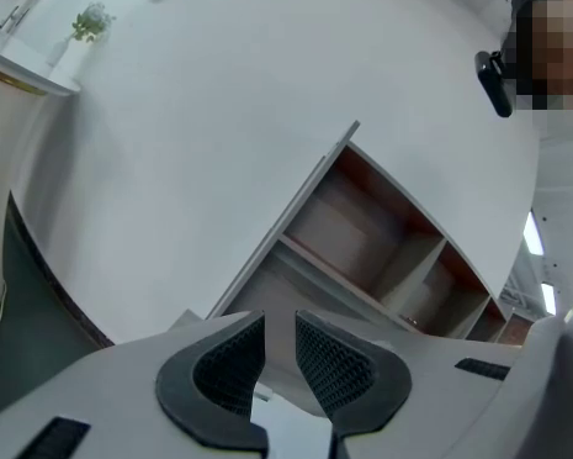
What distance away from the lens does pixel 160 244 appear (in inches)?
17.68

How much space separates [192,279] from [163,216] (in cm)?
18.9

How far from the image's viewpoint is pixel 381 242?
48.2cm

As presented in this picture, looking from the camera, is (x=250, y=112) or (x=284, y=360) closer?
(x=250, y=112)

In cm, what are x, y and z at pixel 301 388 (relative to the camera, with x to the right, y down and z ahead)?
(5.0, 47.4, 46.7)

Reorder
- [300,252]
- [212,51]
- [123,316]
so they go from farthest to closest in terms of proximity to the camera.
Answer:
[123,316] > [212,51] > [300,252]

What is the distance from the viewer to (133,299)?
0.46 m

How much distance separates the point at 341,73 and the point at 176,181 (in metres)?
0.56

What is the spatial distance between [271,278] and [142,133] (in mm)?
555

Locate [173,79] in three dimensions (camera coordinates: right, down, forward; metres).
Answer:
(-0.335, -0.448, 0.402)

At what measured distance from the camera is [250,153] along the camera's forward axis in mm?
442

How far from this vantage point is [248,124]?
1.423ft

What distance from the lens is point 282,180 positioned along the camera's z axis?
0.45m

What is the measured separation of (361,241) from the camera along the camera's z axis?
47.7cm

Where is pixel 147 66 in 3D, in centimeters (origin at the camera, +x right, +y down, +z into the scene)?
(-45.1, -53.4, 38.7)

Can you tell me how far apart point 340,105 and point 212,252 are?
0.53m

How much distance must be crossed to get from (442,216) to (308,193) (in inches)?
19.02

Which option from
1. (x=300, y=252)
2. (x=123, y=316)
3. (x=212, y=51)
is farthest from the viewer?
(x=123, y=316)

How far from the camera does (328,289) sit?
477mm

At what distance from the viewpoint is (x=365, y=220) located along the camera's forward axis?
1.547 feet

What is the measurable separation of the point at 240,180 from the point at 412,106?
22.55 inches

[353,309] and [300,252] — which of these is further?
[353,309]

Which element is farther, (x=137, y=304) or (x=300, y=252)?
(x=137, y=304)
